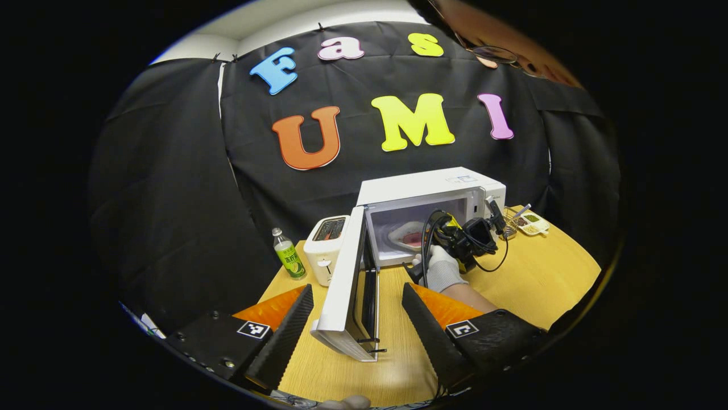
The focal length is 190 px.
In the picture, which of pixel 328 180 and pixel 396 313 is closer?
pixel 396 313

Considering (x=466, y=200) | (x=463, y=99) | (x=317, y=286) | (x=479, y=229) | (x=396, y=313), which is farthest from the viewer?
(x=463, y=99)

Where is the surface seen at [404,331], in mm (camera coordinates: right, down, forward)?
(87, 293, 292)

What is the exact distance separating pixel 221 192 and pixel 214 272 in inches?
15.58

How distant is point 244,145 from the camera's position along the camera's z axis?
0.639 metres

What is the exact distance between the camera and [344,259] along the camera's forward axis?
0.238 meters

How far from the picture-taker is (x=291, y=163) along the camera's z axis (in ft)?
2.297

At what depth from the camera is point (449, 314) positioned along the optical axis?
8.6 cm

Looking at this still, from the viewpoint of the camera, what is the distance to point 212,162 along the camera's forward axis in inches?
21.54

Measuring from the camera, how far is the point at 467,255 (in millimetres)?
298

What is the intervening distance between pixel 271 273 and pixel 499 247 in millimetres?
1005

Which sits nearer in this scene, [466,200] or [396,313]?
[396,313]

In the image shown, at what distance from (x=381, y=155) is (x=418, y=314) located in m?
0.712

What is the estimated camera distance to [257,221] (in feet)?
2.458

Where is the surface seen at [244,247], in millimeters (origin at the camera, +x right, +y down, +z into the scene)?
(-539, 204, 683)

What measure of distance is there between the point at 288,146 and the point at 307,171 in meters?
0.151

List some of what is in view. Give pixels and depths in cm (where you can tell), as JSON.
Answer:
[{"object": "open microwave door", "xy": [347, 285], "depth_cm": 18.9}, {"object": "counter", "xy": [546, 279]}, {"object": "plate", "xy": [406, 234], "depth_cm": 56.8}]

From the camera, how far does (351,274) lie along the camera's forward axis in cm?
20.6
